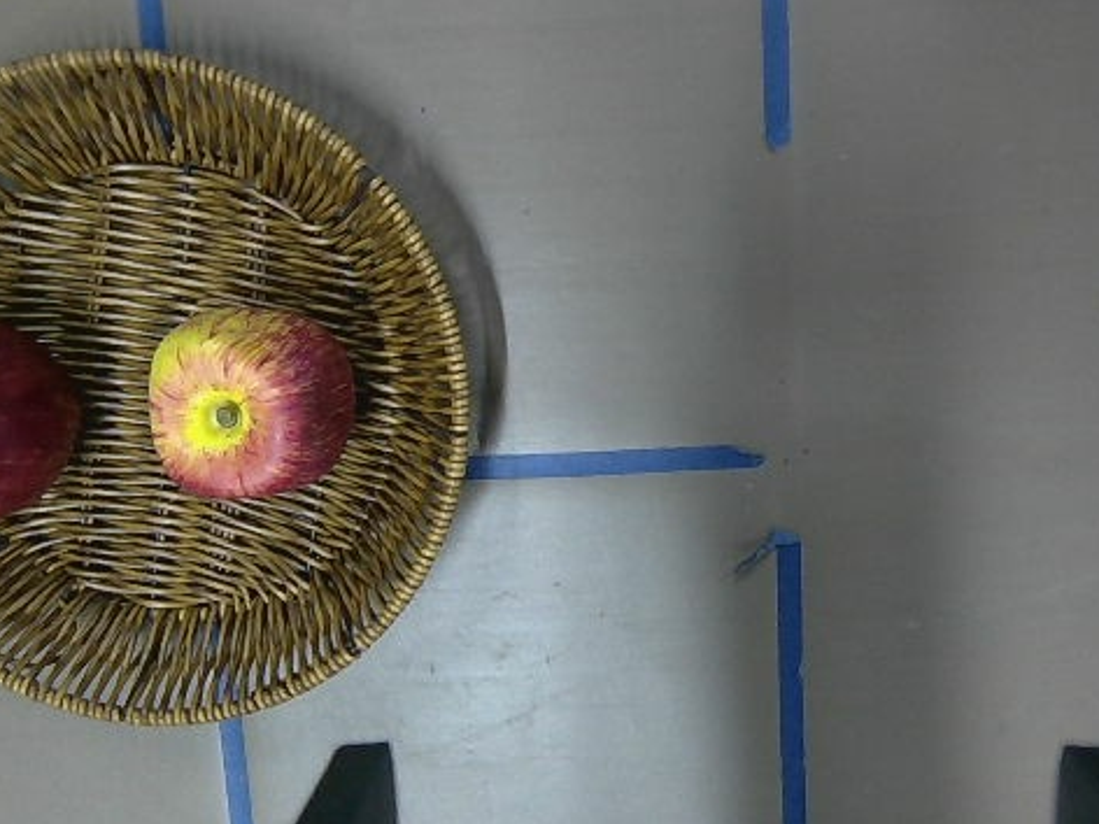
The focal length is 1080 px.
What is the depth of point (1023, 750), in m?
0.45
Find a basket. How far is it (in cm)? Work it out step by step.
Pixel: (87, 199)
Endpoints: (166, 57), (166, 722)
Span in the image = 722 − 57 = 665 px
Actual span ≈ 24.7 cm
Distance = focal length × actual span ÷ span in the image = 1080 × 24.7 ÷ 665 = 40.1 cm
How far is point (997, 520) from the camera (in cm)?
43.5
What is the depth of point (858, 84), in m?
0.41
